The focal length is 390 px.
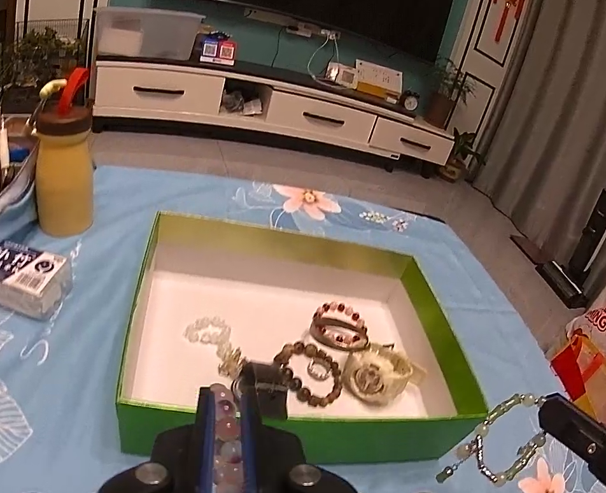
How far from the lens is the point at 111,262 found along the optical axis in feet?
1.21

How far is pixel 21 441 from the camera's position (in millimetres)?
193

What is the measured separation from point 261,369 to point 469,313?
1.218 ft

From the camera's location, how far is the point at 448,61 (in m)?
2.23

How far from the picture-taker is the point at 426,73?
2296mm

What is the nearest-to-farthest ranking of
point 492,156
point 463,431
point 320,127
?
1. point 463,431
2. point 320,127
3. point 492,156

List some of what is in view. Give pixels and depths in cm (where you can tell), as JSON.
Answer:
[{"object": "pink bead bracelet", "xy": [228, 456]}, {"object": "green box", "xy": [374, 439], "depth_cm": 24.8}]

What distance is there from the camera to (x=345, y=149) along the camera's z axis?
2.20 m

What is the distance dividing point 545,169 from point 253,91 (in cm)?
190.0

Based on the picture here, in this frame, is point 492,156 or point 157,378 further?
point 492,156

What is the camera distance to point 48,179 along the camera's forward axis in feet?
1.13

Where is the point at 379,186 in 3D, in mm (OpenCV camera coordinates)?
(419, -327, 2078)

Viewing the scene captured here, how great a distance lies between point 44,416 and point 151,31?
1.76 m

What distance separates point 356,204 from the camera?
66.3cm

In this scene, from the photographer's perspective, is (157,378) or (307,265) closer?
(157,378)

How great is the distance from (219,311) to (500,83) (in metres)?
2.89

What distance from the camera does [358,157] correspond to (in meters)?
2.25

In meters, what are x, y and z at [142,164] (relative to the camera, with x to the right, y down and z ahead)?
(-0.651, -0.357, 1.514)
